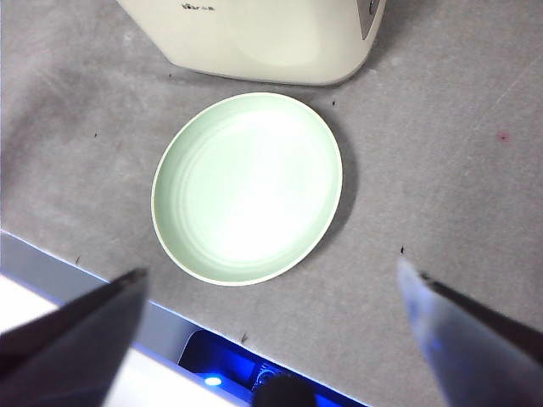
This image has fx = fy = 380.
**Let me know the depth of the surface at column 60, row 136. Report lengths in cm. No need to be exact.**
Its depth is about 49 cm.

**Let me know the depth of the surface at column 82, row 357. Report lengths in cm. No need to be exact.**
Its depth is about 9 cm.

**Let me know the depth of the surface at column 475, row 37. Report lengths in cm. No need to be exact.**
Its depth is about 37 cm.

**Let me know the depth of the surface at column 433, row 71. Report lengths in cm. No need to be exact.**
Its depth is about 37 cm.

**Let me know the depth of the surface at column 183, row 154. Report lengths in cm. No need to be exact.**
Its depth is about 40 cm.

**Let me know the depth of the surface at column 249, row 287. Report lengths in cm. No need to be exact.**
Its depth is about 36 cm.

